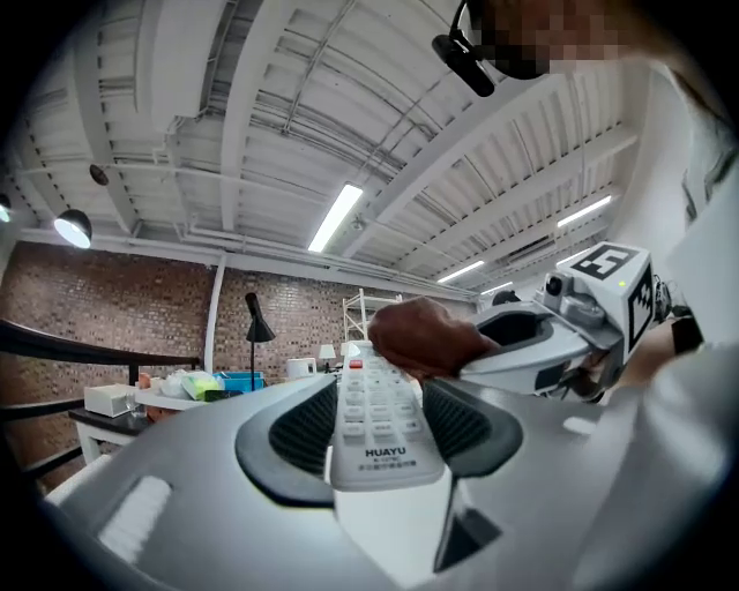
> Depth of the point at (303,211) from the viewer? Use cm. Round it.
237 cm.
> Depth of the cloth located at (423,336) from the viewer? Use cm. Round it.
12 cm.
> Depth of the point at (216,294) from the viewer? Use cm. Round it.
199 cm.
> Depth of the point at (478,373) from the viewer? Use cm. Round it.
10 cm.
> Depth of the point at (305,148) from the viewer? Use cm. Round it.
149 cm.
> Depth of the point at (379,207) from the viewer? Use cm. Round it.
223 cm.
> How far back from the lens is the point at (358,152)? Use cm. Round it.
164 cm.
